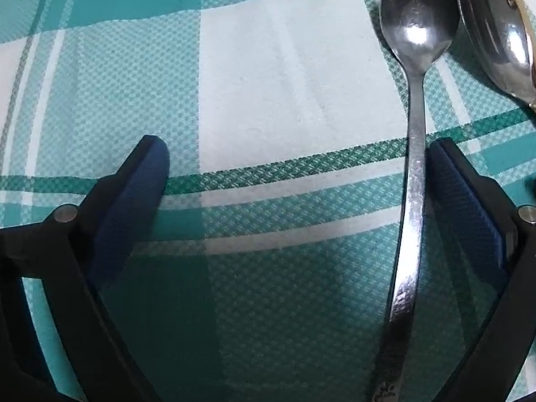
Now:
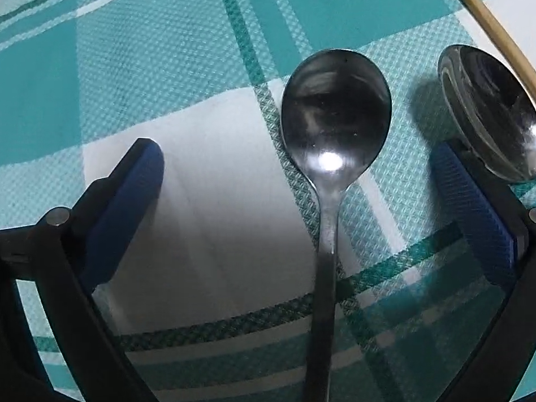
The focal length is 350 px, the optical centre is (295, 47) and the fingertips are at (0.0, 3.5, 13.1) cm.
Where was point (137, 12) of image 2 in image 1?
out of view
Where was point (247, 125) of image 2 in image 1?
[354, 9]
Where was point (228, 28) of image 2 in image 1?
out of view
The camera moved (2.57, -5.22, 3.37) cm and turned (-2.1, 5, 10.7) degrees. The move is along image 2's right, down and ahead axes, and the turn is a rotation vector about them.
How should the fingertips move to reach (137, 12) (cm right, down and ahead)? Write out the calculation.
Same point in image 1: out of view, so can't triangulate
Depth by eye ≈ 15.0 cm
Right of the camera ≈ -7.3 cm
Down from the camera ≈ -1.6 cm
Offset = (right, down, depth) - fingertips = (-7.3, -1.6, 15.0) - (0.0, 3.5, 13.1) = (-7.3, -5.1, 1.9) cm
Would the fingertips close on that exact spot? no
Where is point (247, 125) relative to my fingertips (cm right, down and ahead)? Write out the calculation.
Same point in image 1: (354, 9)
Lens distortion: small
With the camera's turn undone = (354, 9) rotated by (2.1, -5, -10.7) degrees = (314, -11)
Shift in y = -11 - 125 = -136 px
Pixels from centre = -11 - 47 = -58 px
Depth = (focal length × move down - pixels from centre × move ahead) / shift = (350 × (-5.22) - (-58) × 3.37) / (-136) = (-1827 - (-195.46)) / (-136) = -1631.54 / (-136) = 12.0 cm
Right of the camera = (x - centre x) × depth / focal length = (247 - 295) × 12.0 / 350 = -1.6 cm
Down from the camera = (y - centre y) × depth / focal length = (125 - 47) × 12.0 / 350 = 2.7 cm
Offset = (right, down, depth) - fingertips = (-1.6, 2.7, 12.0) - (0.0, 3.5, 13.1) = (-1.6, -0.8, -1.1) cm
Would the fingertips close on that exact spot? yes
